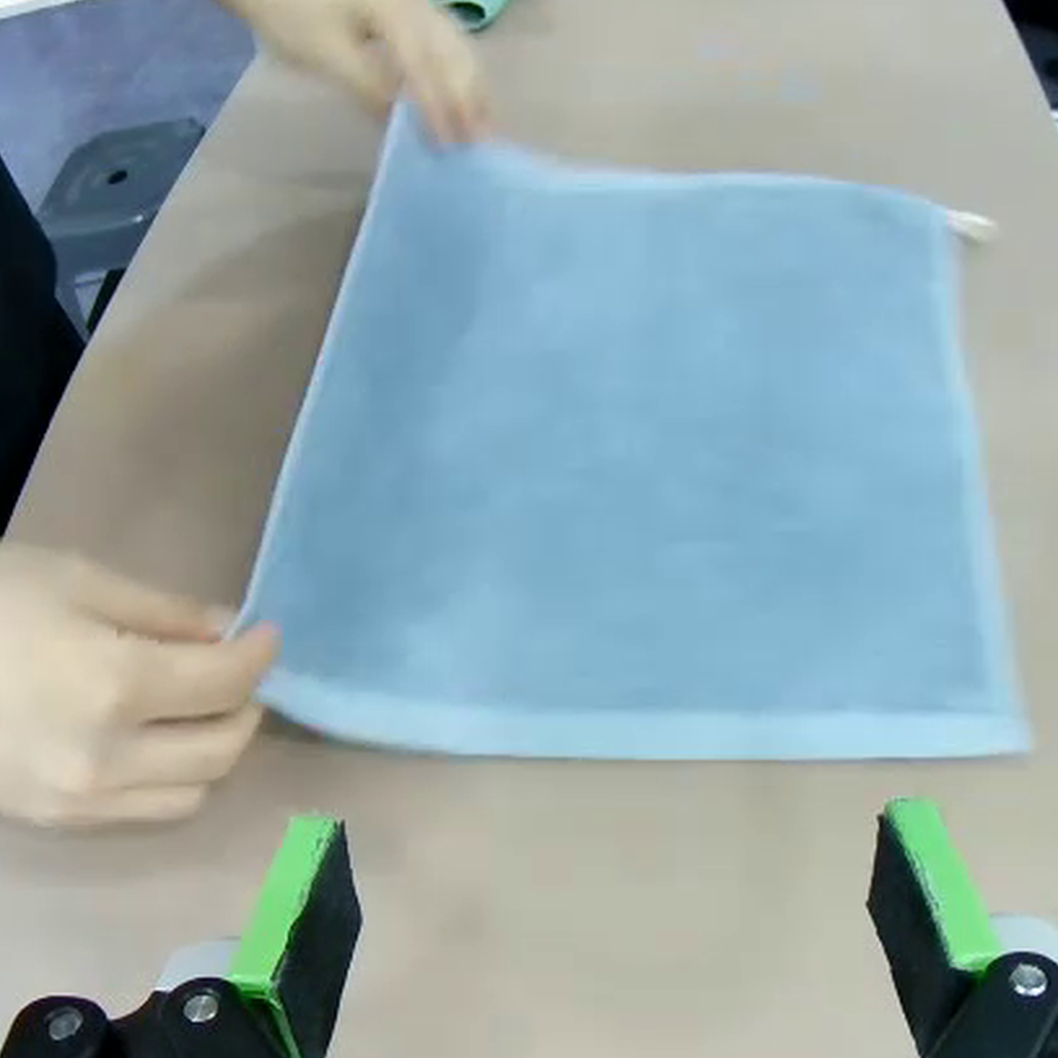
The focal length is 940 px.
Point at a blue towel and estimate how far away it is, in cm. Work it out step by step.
Location: (628, 491)
Edges: (302, 411), (990, 526)
Size in the image = √((990 − 302)² + (526 − 411)²) = 698 px
True size ≈ 33.1 cm
Depth = focal length × true size / size in the image = 940 × 33.1 / 698 = 44.6 cm
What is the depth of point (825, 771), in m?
0.36
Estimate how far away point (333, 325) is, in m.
0.46
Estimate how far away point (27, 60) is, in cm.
214.3
